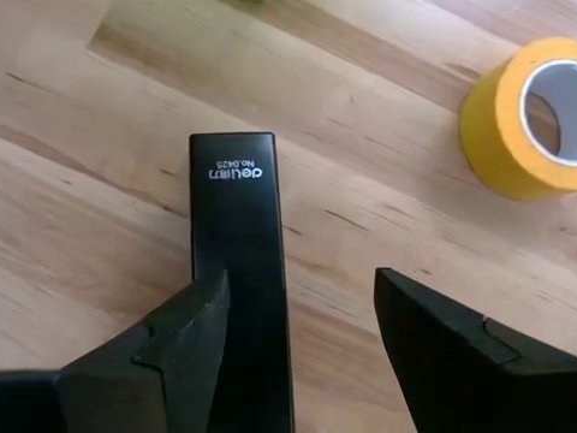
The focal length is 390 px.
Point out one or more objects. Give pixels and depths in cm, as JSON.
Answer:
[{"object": "yellow tape roll", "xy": [551, 114], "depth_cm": 18.1}, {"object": "black stapler", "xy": [237, 241], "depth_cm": 11.7}]

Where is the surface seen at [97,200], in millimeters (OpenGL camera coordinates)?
(-74, 6, -147)

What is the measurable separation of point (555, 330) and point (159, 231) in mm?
171

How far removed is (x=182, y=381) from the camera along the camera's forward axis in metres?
0.067

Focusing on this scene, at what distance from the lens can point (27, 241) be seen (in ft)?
0.464

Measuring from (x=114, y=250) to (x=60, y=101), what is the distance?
6.3 centimetres

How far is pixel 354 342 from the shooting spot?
157 mm

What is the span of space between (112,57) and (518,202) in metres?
0.182

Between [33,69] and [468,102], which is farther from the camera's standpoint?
[468,102]

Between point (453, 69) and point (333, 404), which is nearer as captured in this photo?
point (333, 404)

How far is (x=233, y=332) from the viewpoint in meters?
0.112

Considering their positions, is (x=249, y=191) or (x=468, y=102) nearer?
(x=249, y=191)

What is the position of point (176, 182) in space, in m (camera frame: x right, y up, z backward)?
(-0.044, 0.014, -0.152)

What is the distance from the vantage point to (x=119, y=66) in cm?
15.3

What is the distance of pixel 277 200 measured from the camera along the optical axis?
12.0 centimetres

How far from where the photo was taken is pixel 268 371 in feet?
0.369

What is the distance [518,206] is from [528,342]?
0.124 m

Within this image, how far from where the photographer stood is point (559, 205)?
0.178 meters
